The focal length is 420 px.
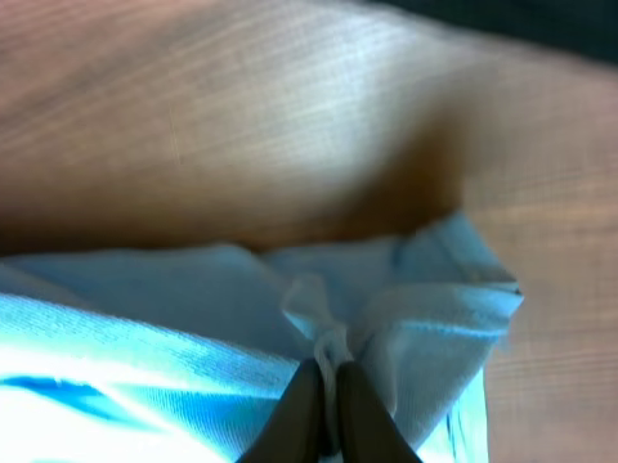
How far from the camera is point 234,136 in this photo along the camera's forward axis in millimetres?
211

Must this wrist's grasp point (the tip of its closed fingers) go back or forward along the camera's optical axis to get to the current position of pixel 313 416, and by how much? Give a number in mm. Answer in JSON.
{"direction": "back", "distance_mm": 27}

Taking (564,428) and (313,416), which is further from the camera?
(564,428)

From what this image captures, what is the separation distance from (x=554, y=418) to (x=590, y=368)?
0.122ft

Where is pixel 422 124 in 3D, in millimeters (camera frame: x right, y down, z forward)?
(53, -50, 190)

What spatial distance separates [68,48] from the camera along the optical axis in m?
0.214

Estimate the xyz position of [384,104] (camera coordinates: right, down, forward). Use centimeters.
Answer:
(3.5, -5.9, 19.1)

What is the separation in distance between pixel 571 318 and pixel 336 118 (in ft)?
0.508

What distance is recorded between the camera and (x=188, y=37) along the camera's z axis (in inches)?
7.85

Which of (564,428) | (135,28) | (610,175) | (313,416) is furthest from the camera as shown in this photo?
(564,428)

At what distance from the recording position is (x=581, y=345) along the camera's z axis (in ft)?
0.684

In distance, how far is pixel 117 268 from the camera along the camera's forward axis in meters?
0.243

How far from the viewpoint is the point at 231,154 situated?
0.214m

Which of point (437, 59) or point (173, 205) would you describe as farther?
point (173, 205)

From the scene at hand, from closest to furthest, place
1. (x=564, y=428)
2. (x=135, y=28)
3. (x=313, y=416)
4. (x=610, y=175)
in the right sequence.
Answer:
(x=313, y=416) < (x=610, y=175) < (x=135, y=28) < (x=564, y=428)

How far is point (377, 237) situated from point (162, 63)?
0.137 metres

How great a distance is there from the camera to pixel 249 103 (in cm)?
20.4

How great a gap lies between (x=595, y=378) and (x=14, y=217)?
1.121 feet

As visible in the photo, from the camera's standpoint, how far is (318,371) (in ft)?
0.282

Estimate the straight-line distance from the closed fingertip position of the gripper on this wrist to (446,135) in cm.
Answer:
13.6

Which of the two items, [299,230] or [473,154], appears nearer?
[473,154]

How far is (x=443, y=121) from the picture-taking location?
7.39 inches

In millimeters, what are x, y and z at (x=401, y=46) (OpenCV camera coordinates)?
(41, -81, 181)

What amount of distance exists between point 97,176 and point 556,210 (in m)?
0.238

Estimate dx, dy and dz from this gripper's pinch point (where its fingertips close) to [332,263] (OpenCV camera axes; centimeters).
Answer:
(0.8, -1.8, 12.1)

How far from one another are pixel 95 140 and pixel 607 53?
244 mm

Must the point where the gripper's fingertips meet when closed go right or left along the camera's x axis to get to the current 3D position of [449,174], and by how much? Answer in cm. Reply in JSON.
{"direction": "right", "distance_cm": 6.2}
